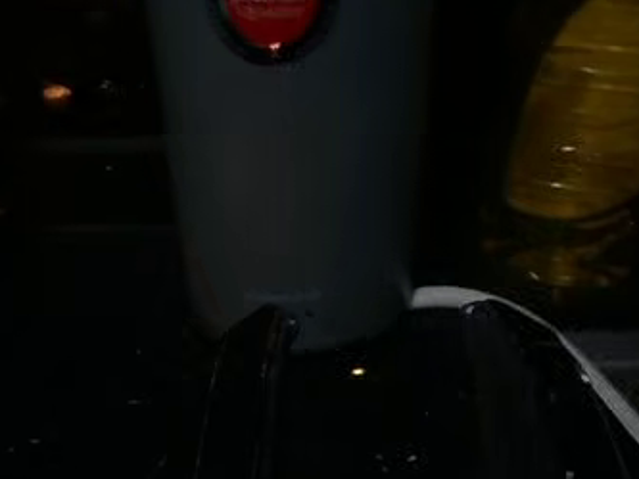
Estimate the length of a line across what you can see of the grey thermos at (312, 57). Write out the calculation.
Actual size ~ 10.3 cm
Endpoints: (156, 57), (425, 57)
Size in pixels = 425 - 156 = 269 px
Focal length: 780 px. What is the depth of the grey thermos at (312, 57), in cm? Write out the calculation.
Depth = focal length * actual size / size in pixels = 780 * 10.3 / 269 = 29.9 cm
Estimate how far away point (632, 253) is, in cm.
41.3
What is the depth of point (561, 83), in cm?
37.2
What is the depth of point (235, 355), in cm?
9.3
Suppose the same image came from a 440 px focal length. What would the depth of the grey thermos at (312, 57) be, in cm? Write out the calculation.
Depth = focal length * actual size / size in pixels = 440 * 10.3 / 269 = 16.8 cm
